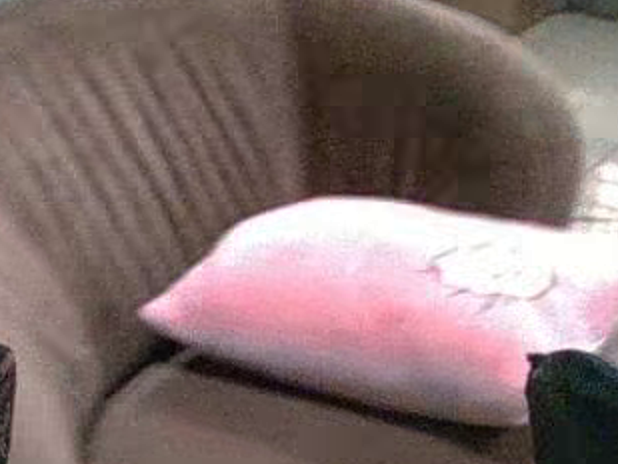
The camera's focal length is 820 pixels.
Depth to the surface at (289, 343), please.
0.673 m

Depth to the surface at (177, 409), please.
0.730 m

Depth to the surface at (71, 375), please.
0.691 m

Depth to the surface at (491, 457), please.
0.643 m

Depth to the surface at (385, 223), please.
0.728 m

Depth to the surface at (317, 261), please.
0.688 m

